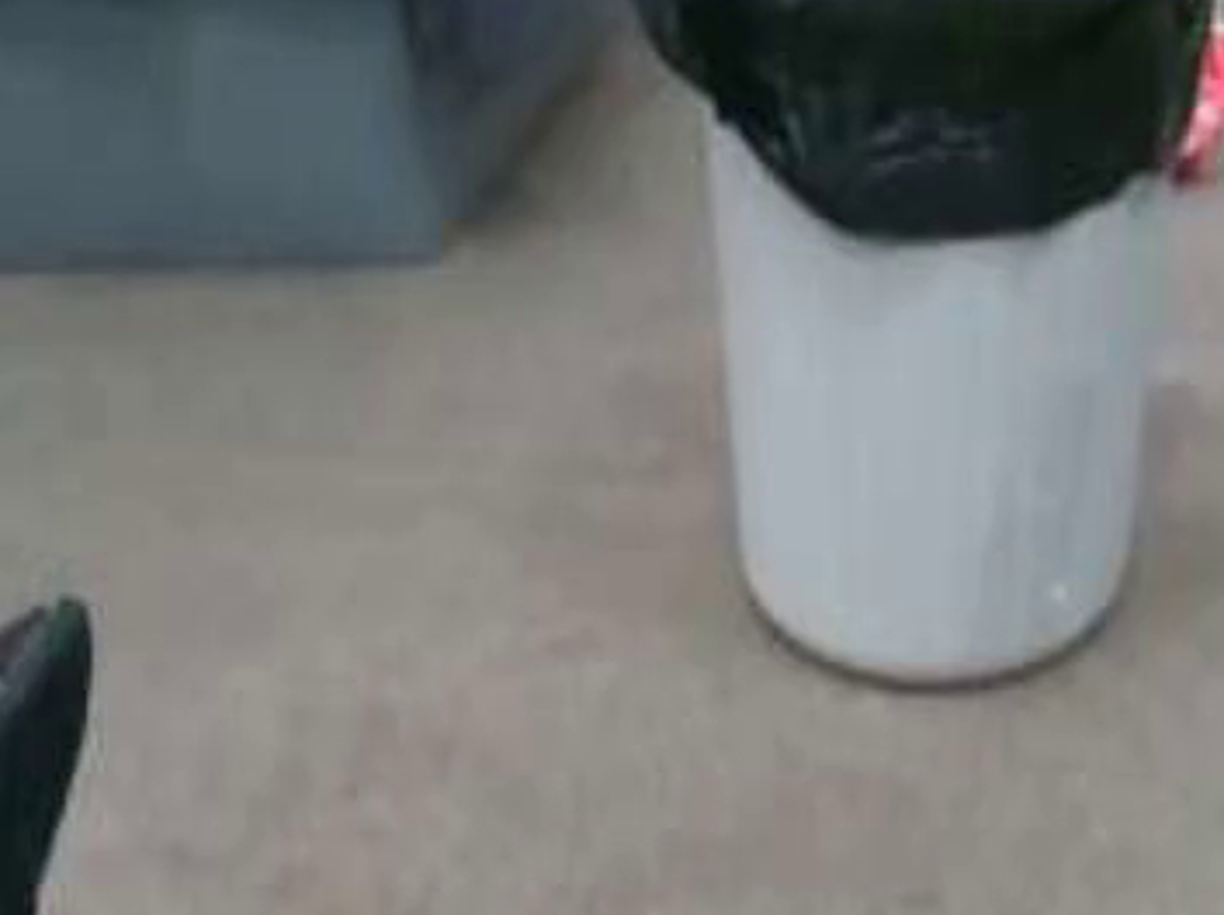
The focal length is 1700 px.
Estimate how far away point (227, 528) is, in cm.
98.7
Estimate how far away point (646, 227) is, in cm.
129.0
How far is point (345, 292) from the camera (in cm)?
124.0
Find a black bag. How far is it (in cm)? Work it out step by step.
Position in the image: (937, 1)
Opposite edges: (643, 19), (1208, 19)
Span in the image = 1208 - 643 = 565 px
Real span: about 23.7 cm
Distance = focal length * real span / span in the image = 1700 * 23.7 / 565 = 71.3 cm
